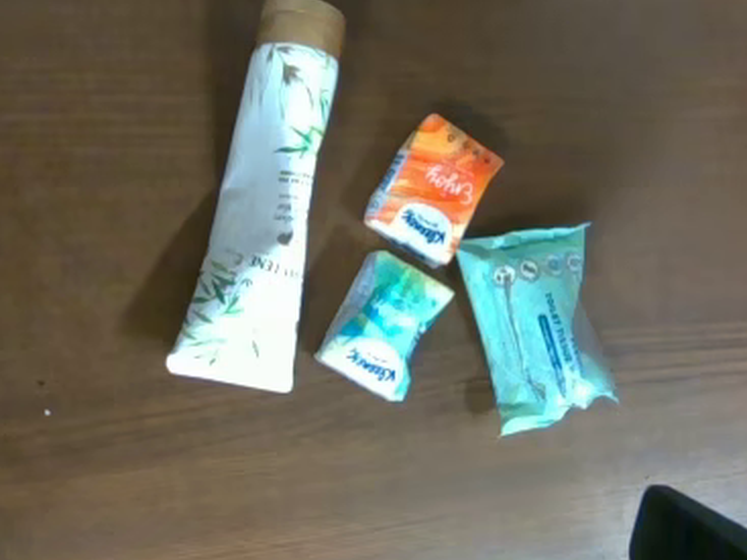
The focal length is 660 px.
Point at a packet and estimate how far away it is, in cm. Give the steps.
Position in the image: (524, 265)
Endpoints: (521, 231), (554, 421)
Size in pixels = √((554 − 521)² + (421 − 231)²) = 193 px
Real size ≈ 11.4 cm
Distance from the camera = focal length × real size / size in pixels = 660 × 11.4 / 193 = 39.0 cm
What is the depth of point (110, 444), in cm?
36.6
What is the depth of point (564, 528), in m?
0.422
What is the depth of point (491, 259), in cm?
39.2
